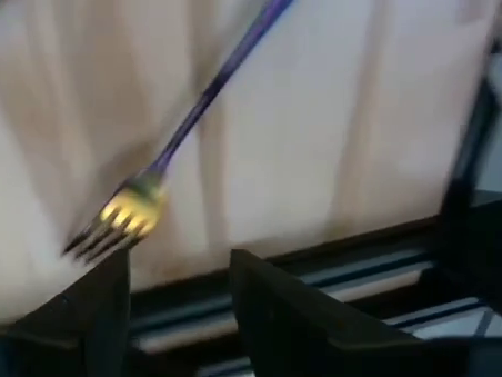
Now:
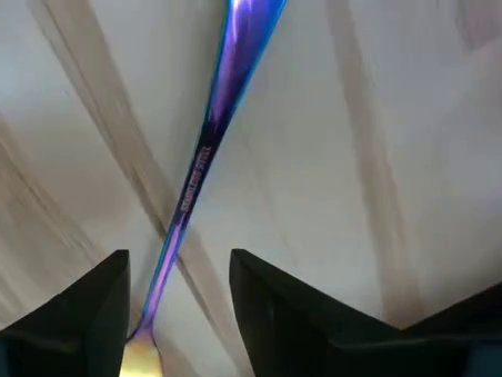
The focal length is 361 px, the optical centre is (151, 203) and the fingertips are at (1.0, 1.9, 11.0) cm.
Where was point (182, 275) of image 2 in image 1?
[196, 142]
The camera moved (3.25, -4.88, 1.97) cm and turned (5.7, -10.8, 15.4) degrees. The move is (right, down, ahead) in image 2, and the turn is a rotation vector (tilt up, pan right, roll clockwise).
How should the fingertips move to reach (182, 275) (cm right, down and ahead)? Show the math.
Same point in image 1: (196, 142)
Lens distortion: small
Corrected for the turn = (196, 142) rotated by (-5.7, 10.8, -15.4) degrees = (252, 157)
Disparity in y = 157 - 275 = -118 px
Pixels from centre = 157 - 203 = -46 px
Depth = (focal length × move down - pixels from centre × move ahead) / disparity = (361 × (-4.88) - (-46) × 1.97) / (-118) = (-1761.68 - (-90.62)) / (-118) = -1671.06 / (-118) = 14.2 cm
Right of the camera = (x - centre x) × depth / focal length = (182 - 151) × 14.2 / 361 = 1.2 cm
Down from the camera = (y - centre y) × depth / focal length = (275 - 203) × 14.2 / 361 = 2.8 cm
Offset = (right, down, depth) - fingertips = (1.2, 2.8, 14.2) - (1.0, 1.9, 11.0) = (0.2, 0.9, 3.2) cm
Between the fingers? no
